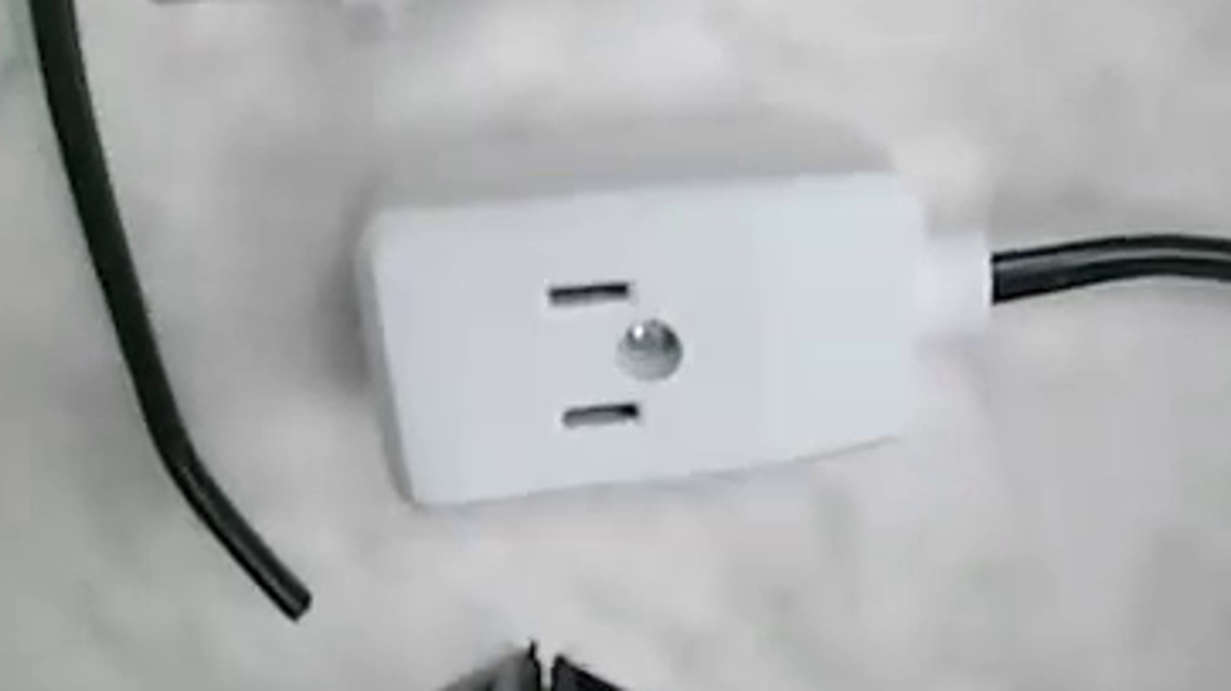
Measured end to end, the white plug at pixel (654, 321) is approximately 5.7 centimeters.
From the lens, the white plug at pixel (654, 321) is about 13.5 centimeters away.
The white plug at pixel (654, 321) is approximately 3.3 centimeters in width.
